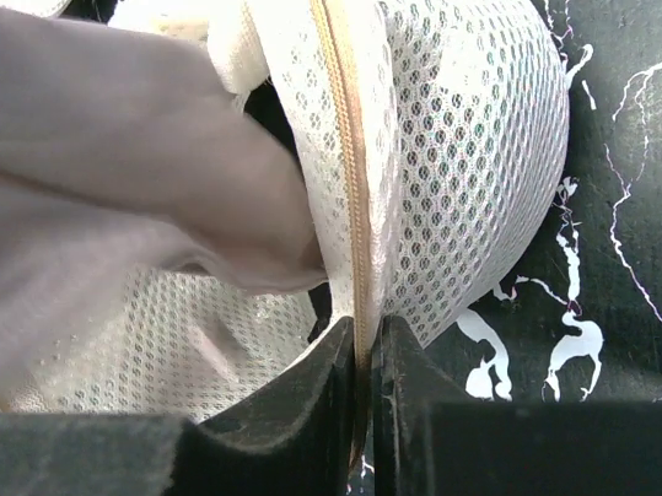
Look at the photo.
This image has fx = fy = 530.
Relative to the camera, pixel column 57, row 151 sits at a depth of 6.3 inches.
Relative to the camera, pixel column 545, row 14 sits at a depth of 7.5 inches.
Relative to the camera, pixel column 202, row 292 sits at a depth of 7.4 inches.
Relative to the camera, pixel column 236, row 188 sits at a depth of 6.6 inches.
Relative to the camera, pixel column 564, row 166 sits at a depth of 7.5 inches.
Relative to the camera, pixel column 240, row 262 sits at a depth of 6.8 inches.
